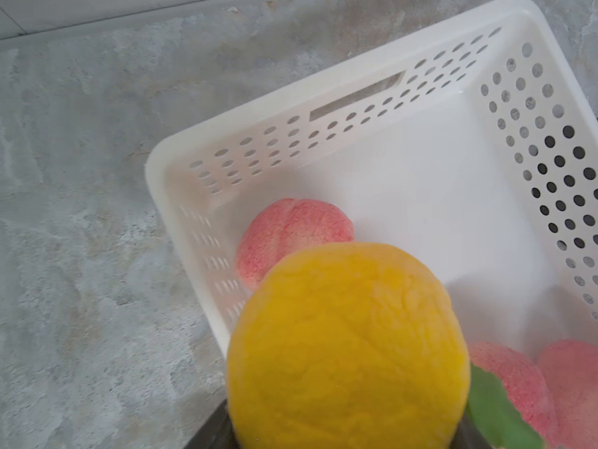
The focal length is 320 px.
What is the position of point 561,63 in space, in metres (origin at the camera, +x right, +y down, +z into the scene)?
(0.161, -0.093, 0.175)

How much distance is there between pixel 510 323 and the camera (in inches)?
9.16

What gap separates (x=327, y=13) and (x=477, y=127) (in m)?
0.153

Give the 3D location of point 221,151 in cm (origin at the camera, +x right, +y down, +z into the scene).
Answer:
(-4.0, -3.7, 18.2)

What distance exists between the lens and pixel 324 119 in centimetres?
20.7

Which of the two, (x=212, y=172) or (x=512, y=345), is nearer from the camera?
(x=212, y=172)

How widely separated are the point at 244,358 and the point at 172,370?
18.4 cm

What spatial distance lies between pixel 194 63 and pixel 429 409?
0.887 feet

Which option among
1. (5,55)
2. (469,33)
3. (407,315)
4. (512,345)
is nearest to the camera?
(407,315)

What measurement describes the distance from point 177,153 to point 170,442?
0.182 meters

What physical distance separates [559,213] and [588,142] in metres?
0.057

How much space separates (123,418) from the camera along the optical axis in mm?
233

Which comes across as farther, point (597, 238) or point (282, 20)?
point (282, 20)

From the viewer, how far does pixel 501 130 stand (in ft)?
0.767

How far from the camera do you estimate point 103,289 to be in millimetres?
243

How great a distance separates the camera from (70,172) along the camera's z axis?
9.92 inches

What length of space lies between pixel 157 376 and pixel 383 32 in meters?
0.301

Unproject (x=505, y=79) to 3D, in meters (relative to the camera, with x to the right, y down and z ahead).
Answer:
(0.149, -0.098, 0.212)

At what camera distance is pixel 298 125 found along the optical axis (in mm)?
195

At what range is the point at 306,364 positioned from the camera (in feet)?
0.238

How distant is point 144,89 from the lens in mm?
260

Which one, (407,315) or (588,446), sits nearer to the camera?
(407,315)

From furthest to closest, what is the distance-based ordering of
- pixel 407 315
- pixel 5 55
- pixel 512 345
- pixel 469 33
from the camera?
pixel 5 55 → pixel 512 345 → pixel 469 33 → pixel 407 315
